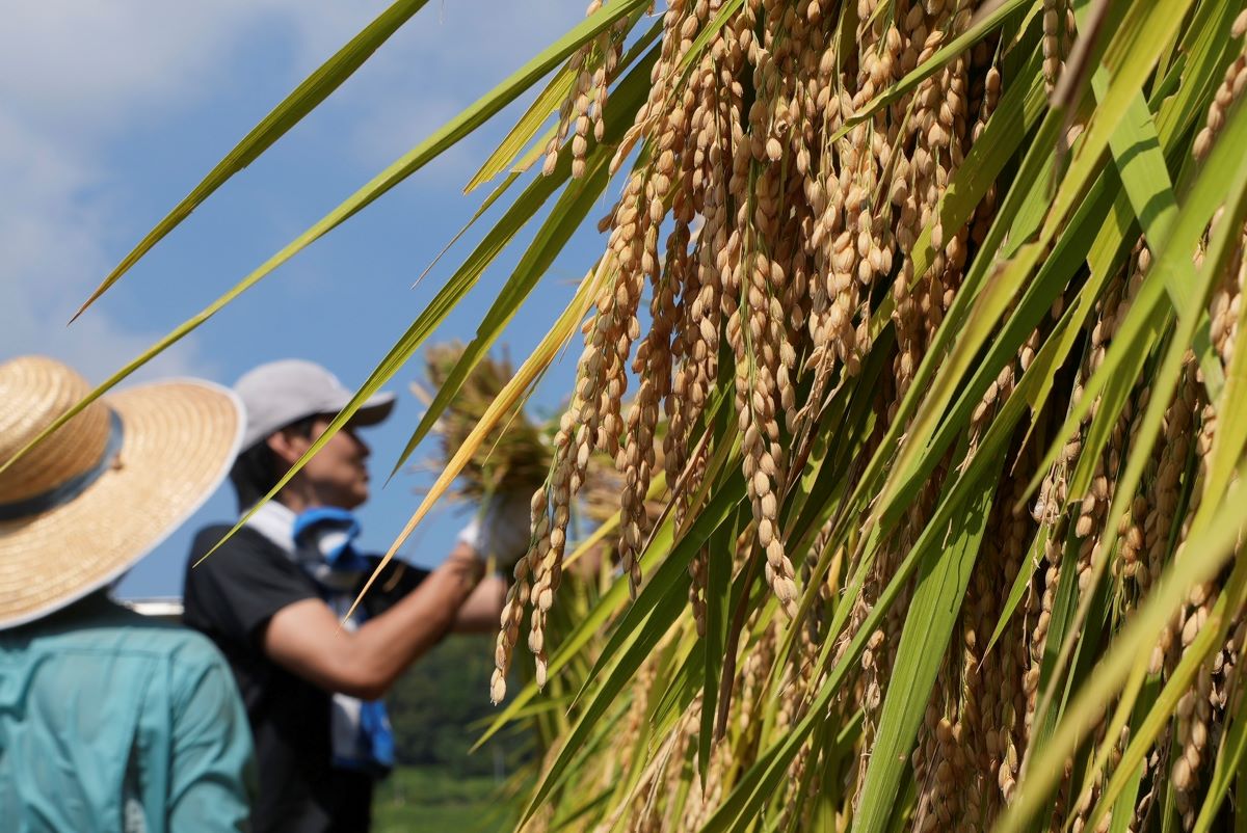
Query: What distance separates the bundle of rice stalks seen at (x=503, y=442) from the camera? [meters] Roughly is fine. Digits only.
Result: 3.5
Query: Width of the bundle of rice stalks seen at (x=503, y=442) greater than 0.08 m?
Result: Yes
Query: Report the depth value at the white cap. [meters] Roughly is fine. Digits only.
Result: 3.5
